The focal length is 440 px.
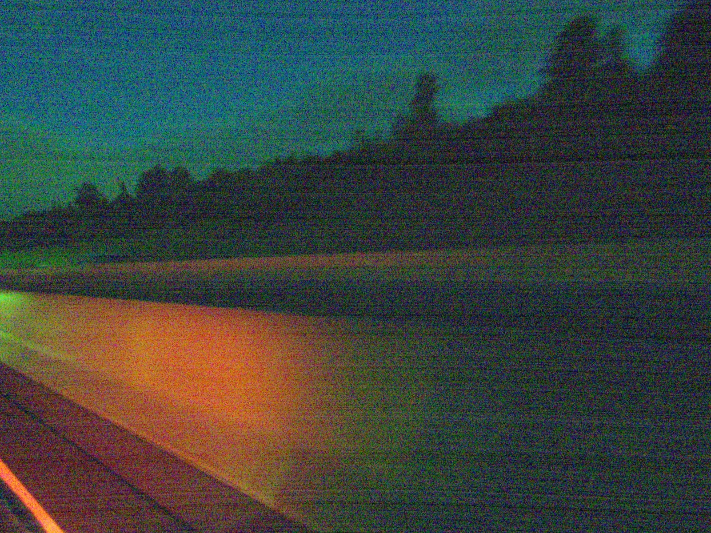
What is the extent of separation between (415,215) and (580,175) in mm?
11397

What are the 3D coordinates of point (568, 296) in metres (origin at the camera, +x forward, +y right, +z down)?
(3.42, 1.62, 0.23)

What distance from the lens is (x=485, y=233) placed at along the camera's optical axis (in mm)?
27724

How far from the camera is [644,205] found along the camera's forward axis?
936 inches

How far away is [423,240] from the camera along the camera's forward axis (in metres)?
30.2

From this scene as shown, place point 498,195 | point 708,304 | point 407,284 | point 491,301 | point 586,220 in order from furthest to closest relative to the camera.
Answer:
point 498,195, point 586,220, point 407,284, point 491,301, point 708,304

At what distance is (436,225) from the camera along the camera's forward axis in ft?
103

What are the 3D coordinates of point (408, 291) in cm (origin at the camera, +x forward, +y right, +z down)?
(438, 51, 24)

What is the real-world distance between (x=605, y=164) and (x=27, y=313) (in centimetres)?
3185

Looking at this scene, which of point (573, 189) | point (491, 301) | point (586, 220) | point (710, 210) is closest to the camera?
point (491, 301)

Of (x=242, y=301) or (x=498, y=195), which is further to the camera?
(x=498, y=195)

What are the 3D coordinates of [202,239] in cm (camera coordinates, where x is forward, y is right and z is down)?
(5410, -1884, -323)

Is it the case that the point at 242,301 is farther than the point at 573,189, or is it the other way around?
the point at 573,189

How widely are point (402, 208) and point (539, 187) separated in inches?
417

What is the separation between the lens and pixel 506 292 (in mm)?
3757

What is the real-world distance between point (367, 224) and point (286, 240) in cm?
924

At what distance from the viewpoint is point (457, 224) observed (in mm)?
30269

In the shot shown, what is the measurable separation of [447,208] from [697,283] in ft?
101

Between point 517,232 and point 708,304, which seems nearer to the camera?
point 708,304

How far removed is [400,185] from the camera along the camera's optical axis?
40.1 m

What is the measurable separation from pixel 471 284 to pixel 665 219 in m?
23.2

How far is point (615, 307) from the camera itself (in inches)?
125

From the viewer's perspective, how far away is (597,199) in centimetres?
2604
